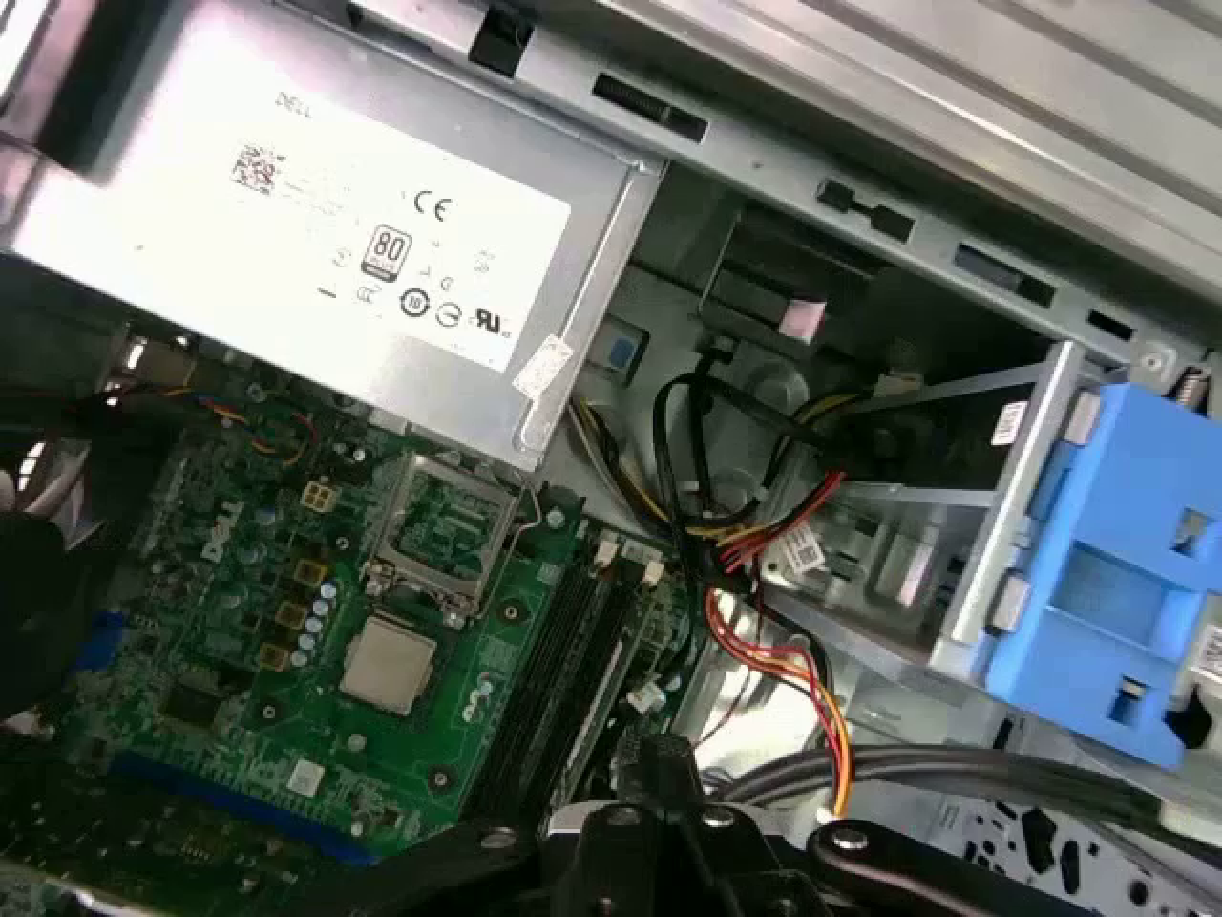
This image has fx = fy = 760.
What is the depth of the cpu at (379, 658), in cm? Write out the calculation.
True span ≈ 3.5 cm
Endpoints: (348, 645), (429, 681)
Span in the image = √((429 − 348)² + (681 − 645)²) = 89 px
Distance = focal length × true span ÷ span in the image = 760 × 3.5 ÷ 89 = 29.9 cm
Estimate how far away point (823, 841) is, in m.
0.105
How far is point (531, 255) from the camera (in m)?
0.195
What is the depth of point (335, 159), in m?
0.190
